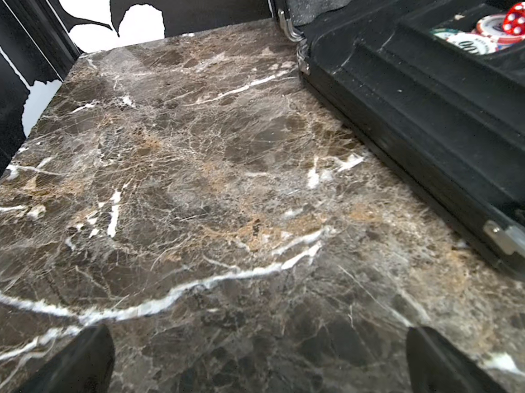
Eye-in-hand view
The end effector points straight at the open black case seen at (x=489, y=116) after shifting 15.1 centimeters right and 2.7 centimeters up.
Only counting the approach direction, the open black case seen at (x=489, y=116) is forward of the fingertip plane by 12.8 centimeters.
